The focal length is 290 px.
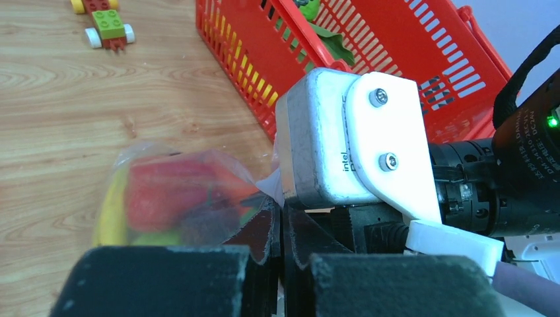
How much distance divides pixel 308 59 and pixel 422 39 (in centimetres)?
28.8

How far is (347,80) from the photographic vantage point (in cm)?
8.6

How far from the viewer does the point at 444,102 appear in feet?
1.710

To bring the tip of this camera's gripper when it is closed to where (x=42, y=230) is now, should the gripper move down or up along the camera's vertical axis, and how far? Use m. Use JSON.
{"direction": "down", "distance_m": 0.064}

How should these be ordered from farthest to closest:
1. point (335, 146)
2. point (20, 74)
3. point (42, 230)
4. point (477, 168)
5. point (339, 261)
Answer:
1. point (20, 74)
2. point (42, 230)
3. point (477, 168)
4. point (335, 146)
5. point (339, 261)

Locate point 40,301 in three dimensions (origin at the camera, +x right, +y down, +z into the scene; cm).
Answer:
(-27.2, 15.6, 31.4)

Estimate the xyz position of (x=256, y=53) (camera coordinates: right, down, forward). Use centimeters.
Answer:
(-3.9, -14.6, 38.7)

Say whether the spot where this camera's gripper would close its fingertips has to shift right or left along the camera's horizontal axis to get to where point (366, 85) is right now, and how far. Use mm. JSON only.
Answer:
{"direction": "right", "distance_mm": 26}

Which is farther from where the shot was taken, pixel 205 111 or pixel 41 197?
pixel 205 111

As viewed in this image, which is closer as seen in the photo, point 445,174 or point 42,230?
point 445,174

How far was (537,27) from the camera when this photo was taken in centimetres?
64.7

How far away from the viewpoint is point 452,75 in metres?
0.477

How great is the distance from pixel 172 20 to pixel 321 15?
30.4cm

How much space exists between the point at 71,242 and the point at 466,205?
0.410 m

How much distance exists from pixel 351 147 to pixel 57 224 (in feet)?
1.315

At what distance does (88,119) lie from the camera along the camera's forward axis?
1.288 ft

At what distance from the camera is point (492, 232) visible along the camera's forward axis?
0.139 metres

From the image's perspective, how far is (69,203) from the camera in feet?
1.157

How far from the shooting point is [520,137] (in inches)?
4.32

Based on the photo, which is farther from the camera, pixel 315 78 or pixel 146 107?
pixel 146 107

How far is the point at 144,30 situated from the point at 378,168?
0.517 meters

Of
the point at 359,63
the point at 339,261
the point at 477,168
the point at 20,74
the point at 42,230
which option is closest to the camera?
the point at 339,261

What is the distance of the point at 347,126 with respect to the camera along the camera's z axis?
0.083m

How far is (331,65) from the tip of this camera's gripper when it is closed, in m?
0.180

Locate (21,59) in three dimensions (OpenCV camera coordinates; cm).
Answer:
(-35.7, -13.8, 38.3)

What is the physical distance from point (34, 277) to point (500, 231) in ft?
1.442

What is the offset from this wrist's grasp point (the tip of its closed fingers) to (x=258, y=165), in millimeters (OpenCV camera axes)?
(-43, -11, 325)
